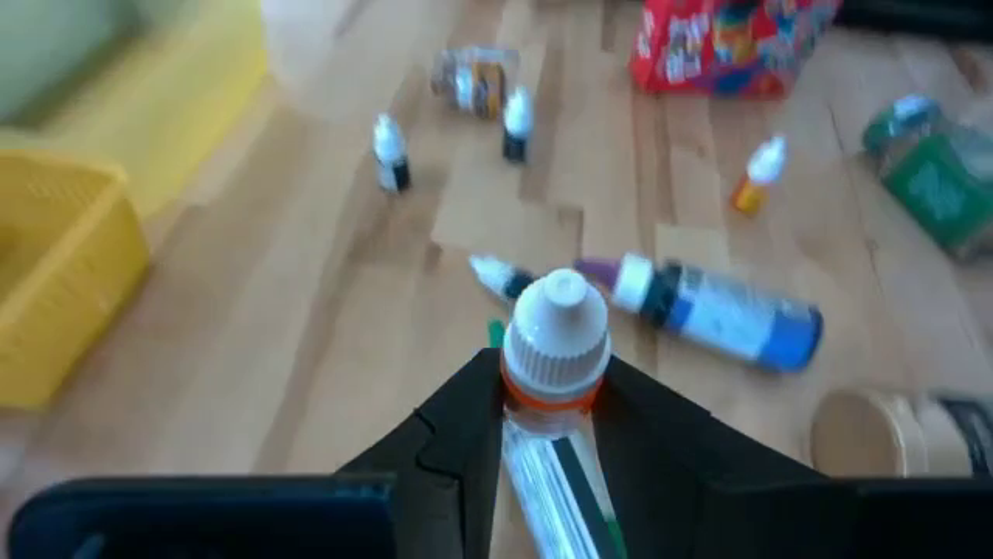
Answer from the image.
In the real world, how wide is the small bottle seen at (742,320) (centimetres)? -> Around 3.3 centimetres, I'd say.
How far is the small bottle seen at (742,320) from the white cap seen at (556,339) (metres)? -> Close to 0.197 metres.
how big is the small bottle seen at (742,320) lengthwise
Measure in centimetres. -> Roughly 11.8 centimetres.
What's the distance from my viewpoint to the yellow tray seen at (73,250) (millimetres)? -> Around 209 millimetres.
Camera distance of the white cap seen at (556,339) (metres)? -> Approximately 0.068 metres.
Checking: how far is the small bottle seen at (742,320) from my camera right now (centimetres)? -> It's 23.4 centimetres away.
